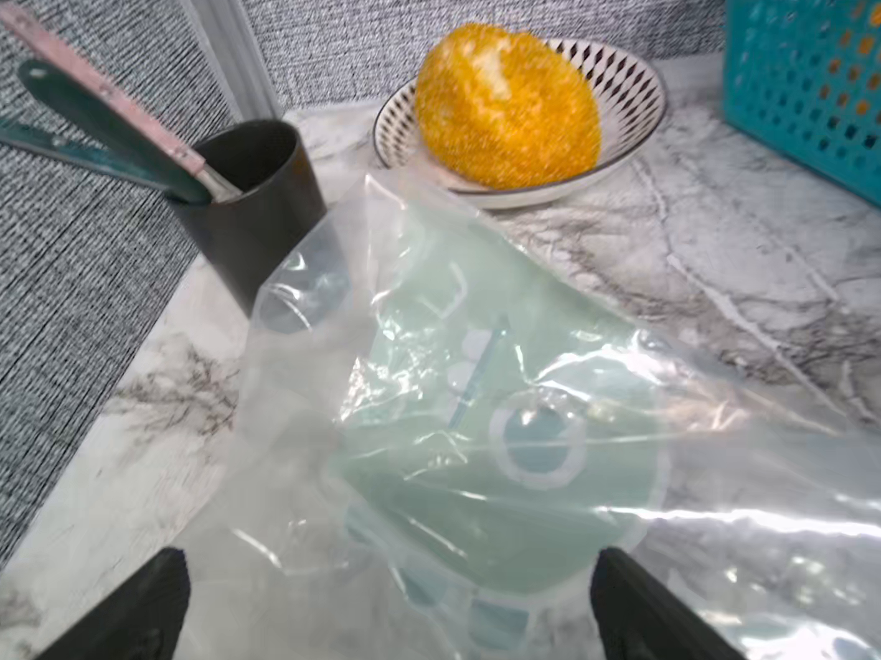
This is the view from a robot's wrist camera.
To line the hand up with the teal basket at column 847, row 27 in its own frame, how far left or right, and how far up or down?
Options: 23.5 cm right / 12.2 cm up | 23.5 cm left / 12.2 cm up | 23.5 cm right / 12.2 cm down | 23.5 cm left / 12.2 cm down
23.5 cm right / 12.2 cm up

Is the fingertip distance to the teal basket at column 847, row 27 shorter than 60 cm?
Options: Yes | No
Yes

